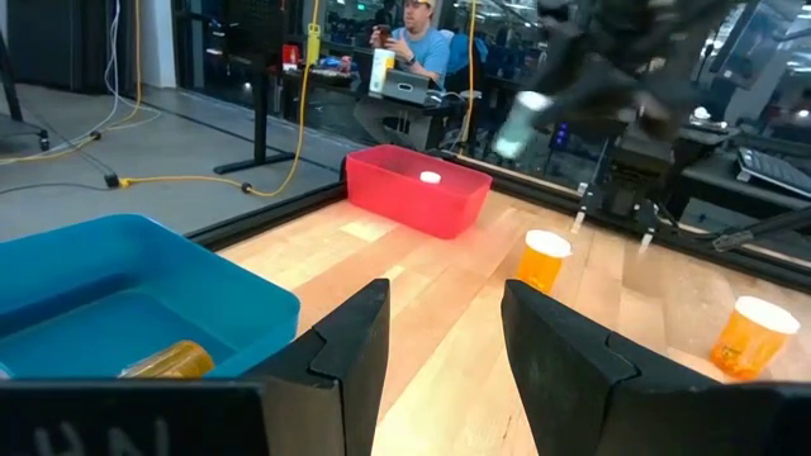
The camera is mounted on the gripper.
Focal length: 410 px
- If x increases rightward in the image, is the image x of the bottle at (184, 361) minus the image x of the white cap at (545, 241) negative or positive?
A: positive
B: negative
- B: negative
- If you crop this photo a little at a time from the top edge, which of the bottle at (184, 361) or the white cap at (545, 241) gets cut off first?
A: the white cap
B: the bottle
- A: the white cap
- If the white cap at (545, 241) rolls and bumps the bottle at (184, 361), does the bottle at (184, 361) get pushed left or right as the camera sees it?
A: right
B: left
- B: left
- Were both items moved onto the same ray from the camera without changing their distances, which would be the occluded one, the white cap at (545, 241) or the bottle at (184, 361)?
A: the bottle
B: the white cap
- B: the white cap
